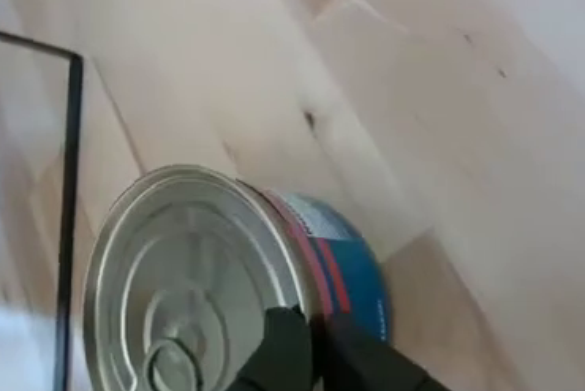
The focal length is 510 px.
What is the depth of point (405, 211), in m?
0.117
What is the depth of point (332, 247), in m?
0.116
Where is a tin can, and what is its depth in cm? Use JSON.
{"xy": [217, 250], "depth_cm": 11.3}
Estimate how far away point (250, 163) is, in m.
0.145
